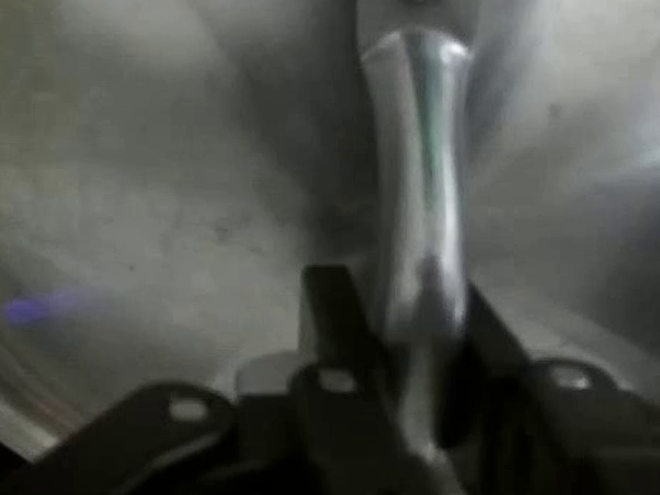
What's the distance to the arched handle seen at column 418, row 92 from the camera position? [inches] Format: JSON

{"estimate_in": 6.2}

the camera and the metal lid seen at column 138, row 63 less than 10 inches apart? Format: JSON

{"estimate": true}

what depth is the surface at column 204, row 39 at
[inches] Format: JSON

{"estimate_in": 6.6}

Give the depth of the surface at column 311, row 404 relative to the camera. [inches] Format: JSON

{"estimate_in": 4.8}

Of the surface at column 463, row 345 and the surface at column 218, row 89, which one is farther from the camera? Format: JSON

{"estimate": "surface at column 218, row 89"}

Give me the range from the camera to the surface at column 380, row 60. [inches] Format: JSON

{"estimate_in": 6.3}

